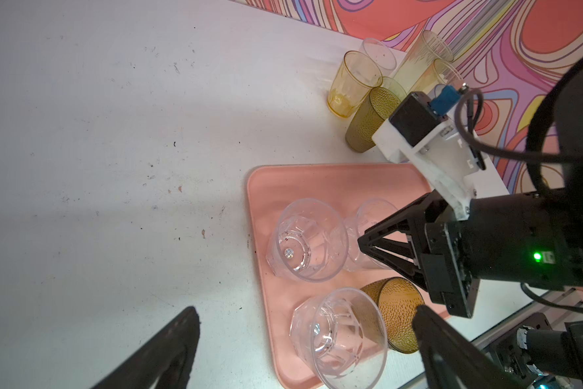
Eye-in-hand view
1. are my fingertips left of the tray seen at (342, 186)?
yes
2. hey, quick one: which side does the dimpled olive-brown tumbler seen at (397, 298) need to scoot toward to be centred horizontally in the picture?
left
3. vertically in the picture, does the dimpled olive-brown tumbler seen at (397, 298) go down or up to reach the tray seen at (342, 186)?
up
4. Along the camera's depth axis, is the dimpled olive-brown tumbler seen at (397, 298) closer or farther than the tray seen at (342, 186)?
closer
